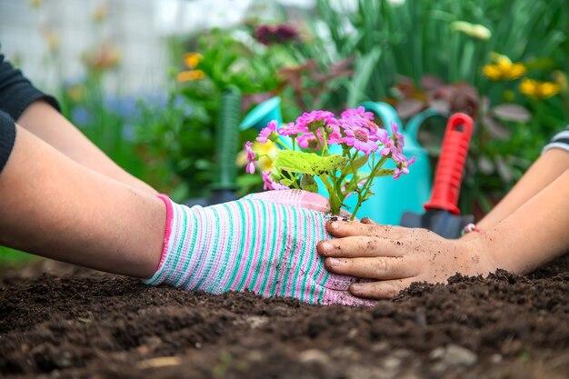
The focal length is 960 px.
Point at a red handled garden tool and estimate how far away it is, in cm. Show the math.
Position in the image: (446, 184)
Opposite edges: (434, 232), (463, 114)
Size in pixels = sqrt((463 - 434)^2 + (232 - 114)^2) = 122 px
Physical size ≈ 11.9 cm
Depth = focal length * physical size / size in pixels = 960 * 11.9 / 122 = 93.6 cm
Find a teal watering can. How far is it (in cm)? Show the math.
Position in the image: (385, 185)
Opposite edges: (258, 105), (429, 193)
Size in pixels = sqrt((429 - 258)^2 + (193 - 105)^2) = 192 px
Physical size ≈ 20.9 cm
Depth = focal length * physical size / size in pixels = 960 * 20.9 / 192 = 104.5 cm
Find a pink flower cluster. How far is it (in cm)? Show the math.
Position in the image: (336, 134)
Opposite edges: (245, 144), (402, 137)
Size in pixels = sqrt((402 - 245)^2 + (144 - 137)^2) = 157 px
Physical size ≈ 12.7 cm
Depth = focal length * physical size / size in pixels = 960 * 12.7 / 157 = 77.7 cm
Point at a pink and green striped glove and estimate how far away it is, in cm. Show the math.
Position in the image: (252, 248)
Opposite edges: (164, 239), (374, 303)
Size in pixels = sqrt((374 - 164)^2 + (303 - 239)^2) = 220 px
Physical size ≈ 16.9 cm
Depth = focal length * physical size / size in pixels = 960 * 16.9 / 220 = 73.7 cm
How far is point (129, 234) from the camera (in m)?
0.70
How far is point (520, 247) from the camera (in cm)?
81.1
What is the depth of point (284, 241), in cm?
74.7
